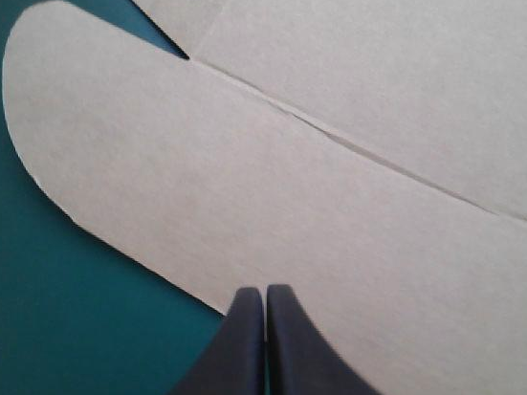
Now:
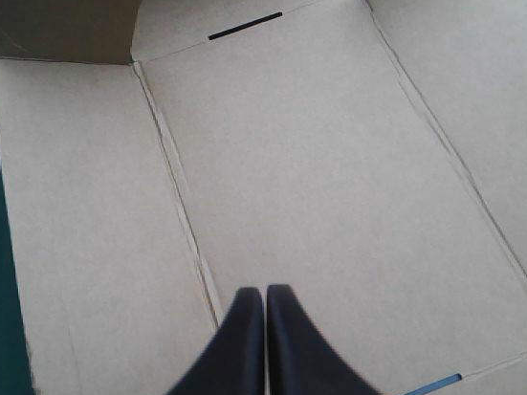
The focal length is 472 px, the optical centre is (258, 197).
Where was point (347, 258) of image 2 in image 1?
[361, 86]
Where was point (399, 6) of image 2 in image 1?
out of view
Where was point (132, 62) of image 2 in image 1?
out of view
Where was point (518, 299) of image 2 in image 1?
out of view
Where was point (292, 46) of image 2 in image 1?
out of view
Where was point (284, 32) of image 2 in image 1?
out of view
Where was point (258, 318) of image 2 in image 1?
on the gripper
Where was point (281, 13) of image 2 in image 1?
out of view
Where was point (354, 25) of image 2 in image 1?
out of view
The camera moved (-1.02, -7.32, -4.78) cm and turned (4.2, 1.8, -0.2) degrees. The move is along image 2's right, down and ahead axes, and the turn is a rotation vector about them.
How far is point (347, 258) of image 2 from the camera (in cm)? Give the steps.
Match in image 1: (361, 86)
Lens distortion: small
Without the rotation = (361, 86) rotated by (-4.2, -1.8, 0.2) degrees = (345, 123)
Shift in y = 123 - 258 = -135 px
Pixels from centre = 123 - 197 = -74 px
Depth = (focal length * move down - pixels from centre * move ahead) / shift = (472 * (-7.32) - (-74) * (-4.78)) / (-135) = (-3455.04 - 353.72) / (-135) = -3808.76 / (-135) = 28.2 cm
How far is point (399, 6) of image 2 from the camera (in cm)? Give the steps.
Match in image 1: out of view, so can't triangulate
Estimated depth ≈ 34.9 cm
